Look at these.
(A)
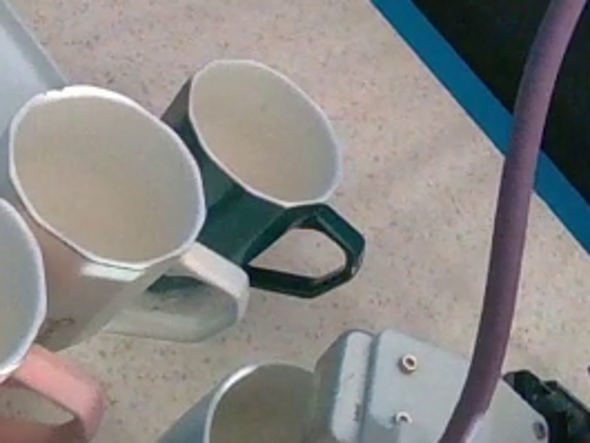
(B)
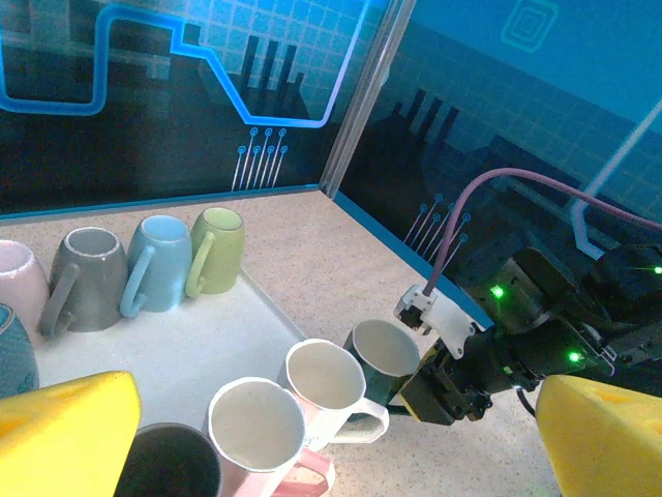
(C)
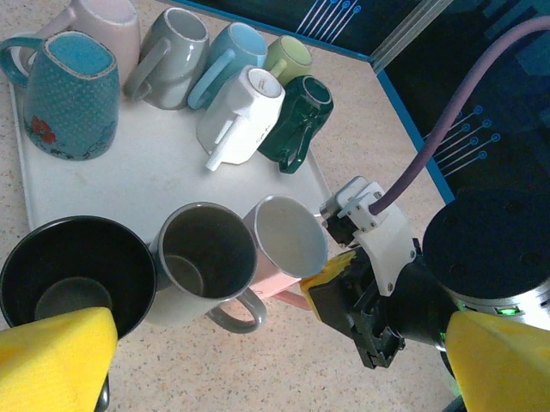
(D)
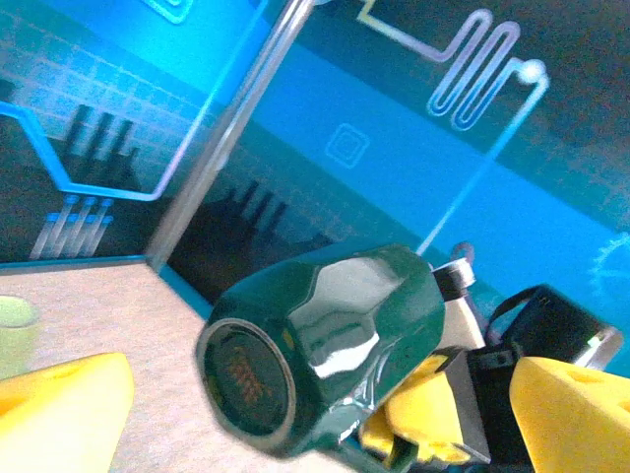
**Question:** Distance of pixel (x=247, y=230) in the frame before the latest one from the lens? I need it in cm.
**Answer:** 27.8 cm

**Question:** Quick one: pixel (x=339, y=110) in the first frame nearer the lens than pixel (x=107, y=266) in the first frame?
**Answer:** no

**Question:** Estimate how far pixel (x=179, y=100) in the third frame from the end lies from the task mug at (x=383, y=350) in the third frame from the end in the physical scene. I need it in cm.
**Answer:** 50.6 cm

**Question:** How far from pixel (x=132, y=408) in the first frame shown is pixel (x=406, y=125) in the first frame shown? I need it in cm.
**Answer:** 35.0 cm

